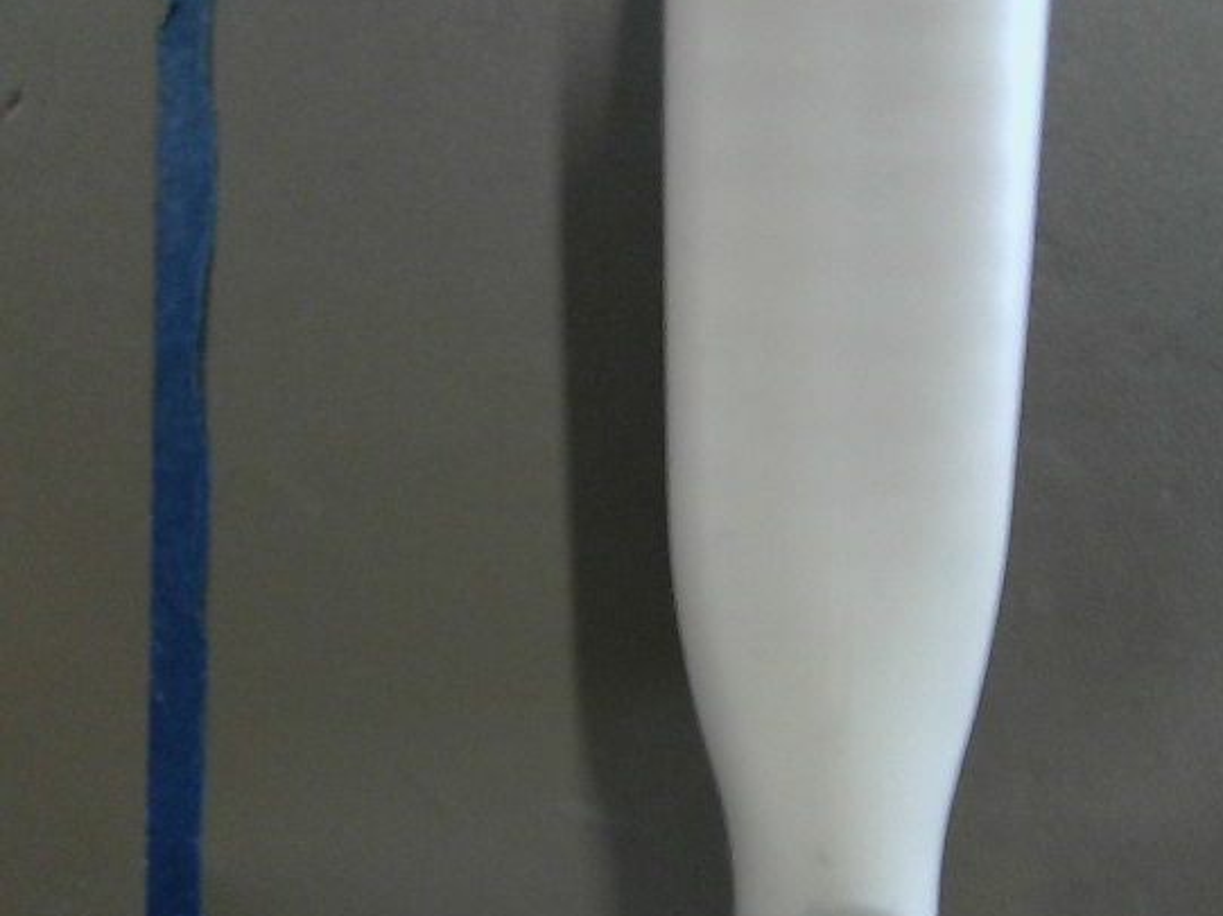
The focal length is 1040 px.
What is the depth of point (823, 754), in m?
0.122
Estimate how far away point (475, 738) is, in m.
0.177
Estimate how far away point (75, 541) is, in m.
0.176
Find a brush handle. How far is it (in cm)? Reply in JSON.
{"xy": [851, 82], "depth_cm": 12.2}
